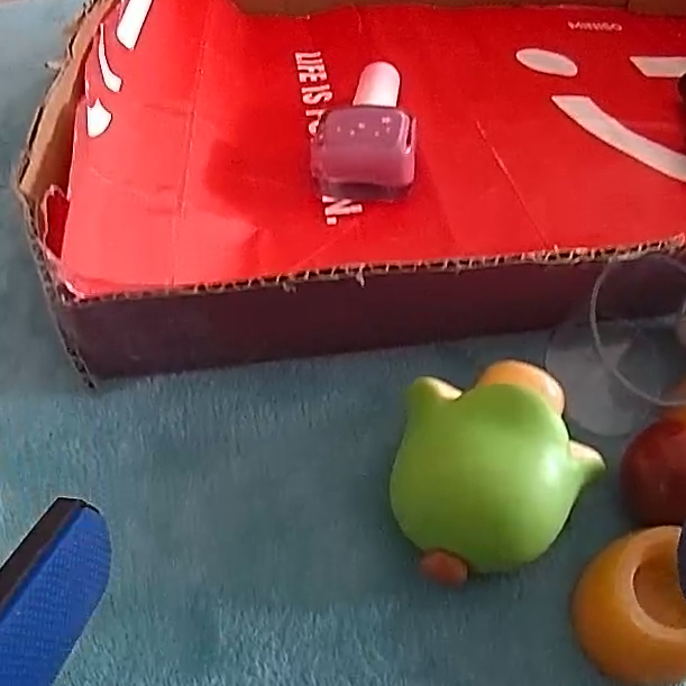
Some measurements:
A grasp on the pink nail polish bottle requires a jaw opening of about 34 mm.
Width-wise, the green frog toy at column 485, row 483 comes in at 40 mm.
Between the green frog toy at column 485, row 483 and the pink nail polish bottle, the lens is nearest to the green frog toy.
